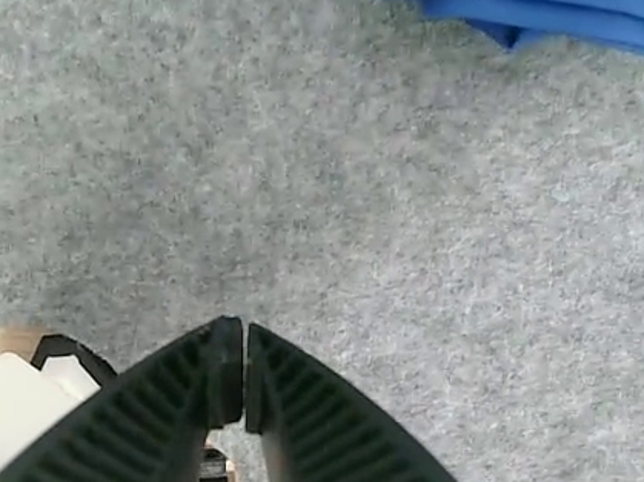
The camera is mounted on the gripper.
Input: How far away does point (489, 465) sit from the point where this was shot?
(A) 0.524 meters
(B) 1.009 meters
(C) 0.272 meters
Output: C
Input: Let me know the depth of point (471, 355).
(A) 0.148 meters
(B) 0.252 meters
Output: B
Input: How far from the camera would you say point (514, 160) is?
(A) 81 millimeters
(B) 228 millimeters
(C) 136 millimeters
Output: B
